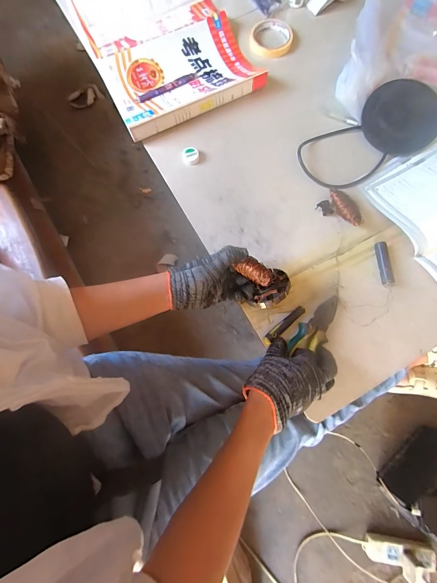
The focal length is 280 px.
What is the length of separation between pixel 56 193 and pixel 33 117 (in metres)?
0.376

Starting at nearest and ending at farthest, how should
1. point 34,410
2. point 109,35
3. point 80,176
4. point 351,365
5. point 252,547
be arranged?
point 34,410 < point 351,365 < point 109,35 < point 252,547 < point 80,176

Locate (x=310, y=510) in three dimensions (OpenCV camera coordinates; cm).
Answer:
(24.1, 57.5, 74.7)

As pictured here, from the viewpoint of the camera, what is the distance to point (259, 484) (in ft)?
1.742

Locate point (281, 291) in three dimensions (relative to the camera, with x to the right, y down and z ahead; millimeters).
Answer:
(97, 0, 442)

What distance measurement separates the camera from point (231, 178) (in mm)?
552

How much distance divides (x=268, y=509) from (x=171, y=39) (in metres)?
1.159

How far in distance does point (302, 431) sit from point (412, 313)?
286 millimetres

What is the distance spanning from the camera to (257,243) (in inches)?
20.37

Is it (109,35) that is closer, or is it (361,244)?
(361,244)

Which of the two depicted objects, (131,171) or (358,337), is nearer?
(358,337)

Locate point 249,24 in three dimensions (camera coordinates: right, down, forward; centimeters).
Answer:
(6.8, -58.9, 62.7)

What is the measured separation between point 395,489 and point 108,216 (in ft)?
3.899

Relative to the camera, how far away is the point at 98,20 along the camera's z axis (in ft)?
2.026

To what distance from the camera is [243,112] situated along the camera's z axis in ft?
1.916

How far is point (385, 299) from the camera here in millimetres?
473

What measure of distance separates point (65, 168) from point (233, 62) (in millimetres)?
737

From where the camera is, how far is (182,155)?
55.6 centimetres

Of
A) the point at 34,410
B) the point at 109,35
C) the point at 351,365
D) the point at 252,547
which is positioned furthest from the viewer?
the point at 252,547

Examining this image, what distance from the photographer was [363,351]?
1.533ft

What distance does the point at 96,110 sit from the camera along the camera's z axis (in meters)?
1.100

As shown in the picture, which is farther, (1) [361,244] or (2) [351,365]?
(1) [361,244]

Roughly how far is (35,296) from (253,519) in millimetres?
804
